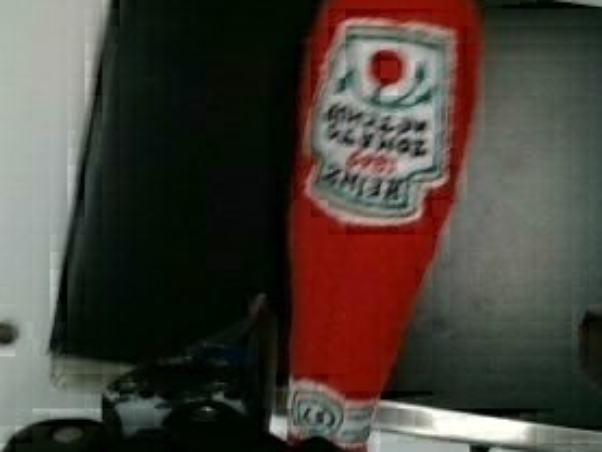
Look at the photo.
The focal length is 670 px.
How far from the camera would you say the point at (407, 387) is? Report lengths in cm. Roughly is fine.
35cm.

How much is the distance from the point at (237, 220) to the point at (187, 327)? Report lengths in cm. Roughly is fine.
6cm.

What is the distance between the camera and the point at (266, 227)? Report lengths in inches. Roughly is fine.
14in.

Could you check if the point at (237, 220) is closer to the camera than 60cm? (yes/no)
Yes.

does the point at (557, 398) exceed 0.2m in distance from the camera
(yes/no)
Yes.

